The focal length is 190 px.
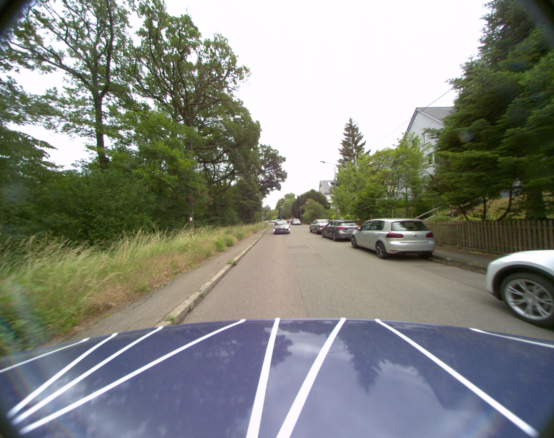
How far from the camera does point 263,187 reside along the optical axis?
42.5 m

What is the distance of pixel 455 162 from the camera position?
6171 mm

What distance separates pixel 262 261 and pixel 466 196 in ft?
23.6

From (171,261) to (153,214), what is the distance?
346 inches

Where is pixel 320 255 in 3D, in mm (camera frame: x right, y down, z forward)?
(1957, 1566, 8918)

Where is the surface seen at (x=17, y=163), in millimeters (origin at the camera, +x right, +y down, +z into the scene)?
(-16955, -3717, 12676)

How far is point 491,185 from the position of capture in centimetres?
571

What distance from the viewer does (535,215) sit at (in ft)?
19.8

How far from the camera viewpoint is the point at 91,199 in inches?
346

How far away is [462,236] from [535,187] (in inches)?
122

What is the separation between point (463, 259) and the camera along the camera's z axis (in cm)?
677

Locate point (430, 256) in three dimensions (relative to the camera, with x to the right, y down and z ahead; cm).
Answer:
(503, 118, 643)

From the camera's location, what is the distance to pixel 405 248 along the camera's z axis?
6.44 m

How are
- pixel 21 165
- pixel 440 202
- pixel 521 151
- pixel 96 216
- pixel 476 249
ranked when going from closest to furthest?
pixel 521 151, pixel 476 249, pixel 440 202, pixel 96 216, pixel 21 165

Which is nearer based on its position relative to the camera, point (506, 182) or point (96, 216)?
point (506, 182)

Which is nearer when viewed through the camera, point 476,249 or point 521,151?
point 521,151

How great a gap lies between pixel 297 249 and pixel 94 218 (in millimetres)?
9842

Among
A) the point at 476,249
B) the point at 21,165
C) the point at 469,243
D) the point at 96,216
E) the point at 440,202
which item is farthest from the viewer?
the point at 21,165

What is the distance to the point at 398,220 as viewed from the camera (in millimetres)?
15589

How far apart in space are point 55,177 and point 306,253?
62.1ft

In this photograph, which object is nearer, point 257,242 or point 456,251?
point 456,251

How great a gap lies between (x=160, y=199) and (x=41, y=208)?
26.6 feet

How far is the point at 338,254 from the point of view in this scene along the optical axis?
894cm
